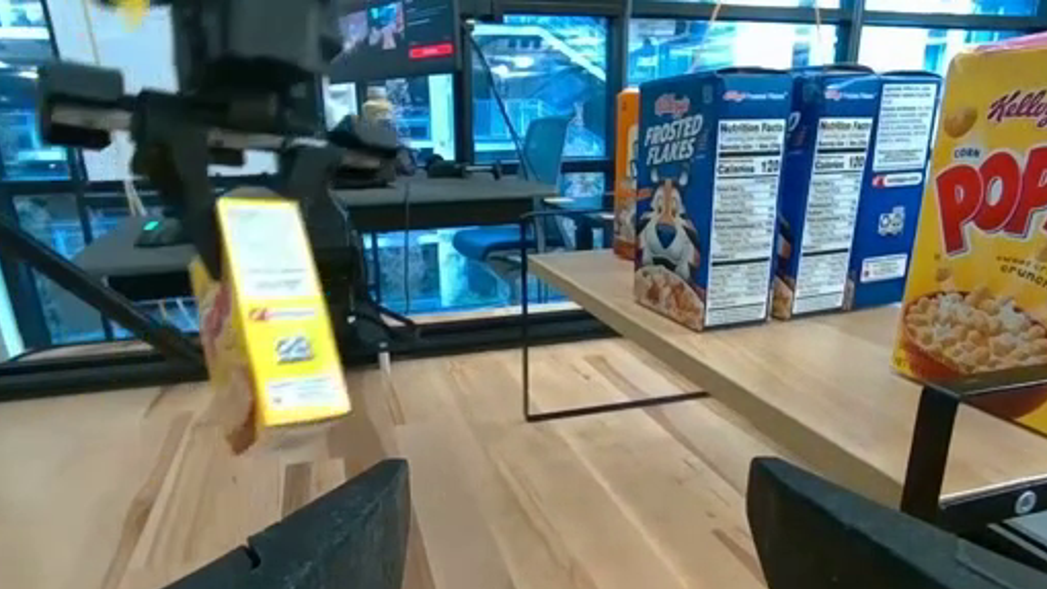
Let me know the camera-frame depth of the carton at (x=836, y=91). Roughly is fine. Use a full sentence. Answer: The distance between the lens and the carton at (x=836, y=91) is 314 mm.
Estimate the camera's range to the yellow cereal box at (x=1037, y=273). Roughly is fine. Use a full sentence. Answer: The estimated depth of the yellow cereal box at (x=1037, y=273) from the camera is 213 mm.
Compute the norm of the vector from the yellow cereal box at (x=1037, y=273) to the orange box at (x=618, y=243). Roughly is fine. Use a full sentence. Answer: Taking depth into account, the yellow cereal box at (x=1037, y=273) and the orange box at (x=618, y=243) are 329 mm apart.
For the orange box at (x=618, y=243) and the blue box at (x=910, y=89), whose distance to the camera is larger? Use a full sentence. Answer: Looking at the orange box at (x=618, y=243) and the blue box at (x=910, y=89), the one further back is the orange box.
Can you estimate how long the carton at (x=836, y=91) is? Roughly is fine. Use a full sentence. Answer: The longest side of the carton at (x=836, y=91) is approximately 118 mm.
